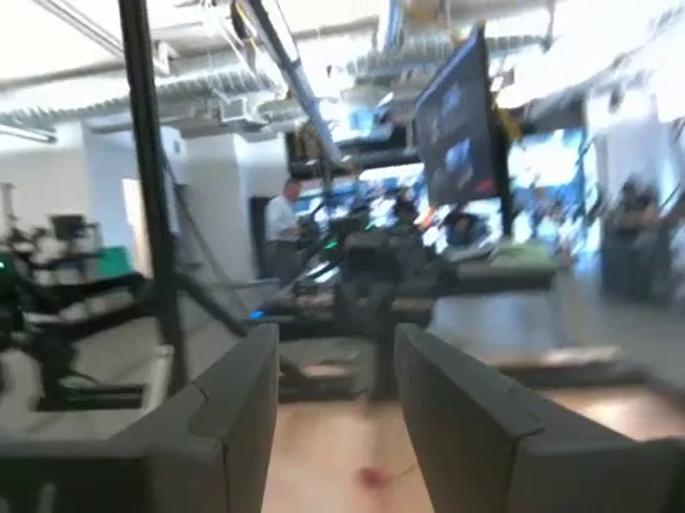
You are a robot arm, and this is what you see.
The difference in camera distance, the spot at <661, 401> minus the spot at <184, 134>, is -4.54 metres.
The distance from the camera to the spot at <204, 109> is 5.17 metres.
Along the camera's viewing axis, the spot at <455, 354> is 0.09 metres out.
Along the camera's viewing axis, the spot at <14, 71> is 4.11 metres out.
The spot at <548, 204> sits 4.70 metres from the camera.
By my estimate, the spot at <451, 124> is 1.18 metres from the camera.
